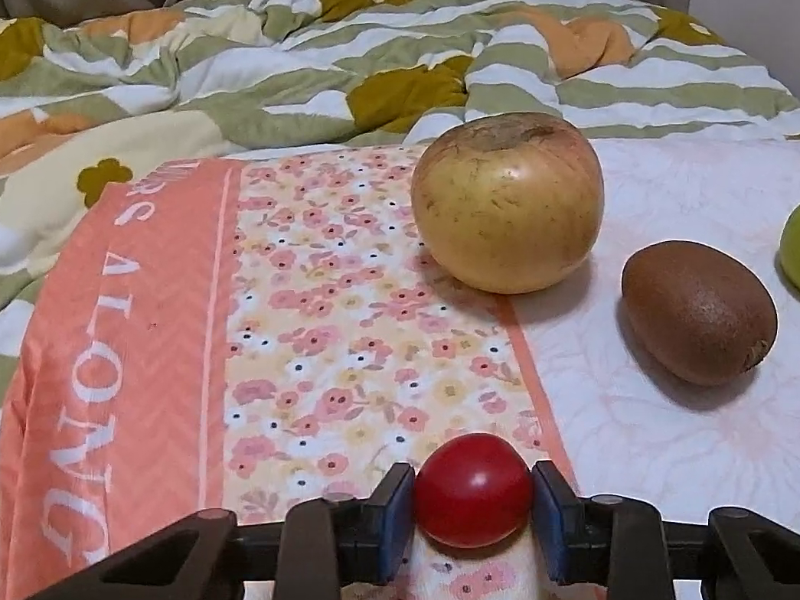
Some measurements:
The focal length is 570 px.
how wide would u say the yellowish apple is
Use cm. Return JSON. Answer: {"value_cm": 6.9}
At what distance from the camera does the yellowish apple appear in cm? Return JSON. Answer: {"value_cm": 18.4}
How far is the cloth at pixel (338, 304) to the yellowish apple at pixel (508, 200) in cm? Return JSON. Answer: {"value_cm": 7.7}
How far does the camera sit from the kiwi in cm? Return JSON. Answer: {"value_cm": 17.9}
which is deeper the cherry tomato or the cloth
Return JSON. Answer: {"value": "cloth"}
